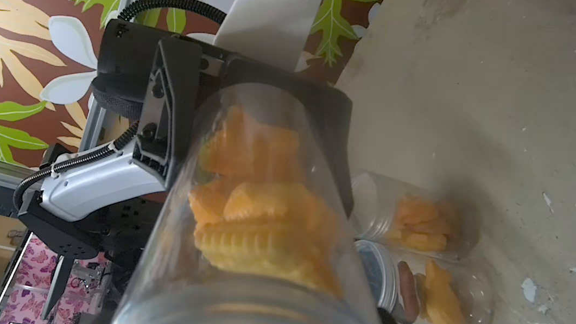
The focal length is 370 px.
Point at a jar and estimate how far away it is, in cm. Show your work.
Location: (402, 216)
Edges: (404, 248), (421, 189)
Size in the image = √((421 − 404)² + (248 − 189)²) = 61 px
Actual size ≈ 5.8 cm
Depth = focal length × actual size / size in the image = 370 × 5.8 / 61 = 35.2 cm
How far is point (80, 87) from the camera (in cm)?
69.8
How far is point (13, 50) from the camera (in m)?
0.653
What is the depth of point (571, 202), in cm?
30.3
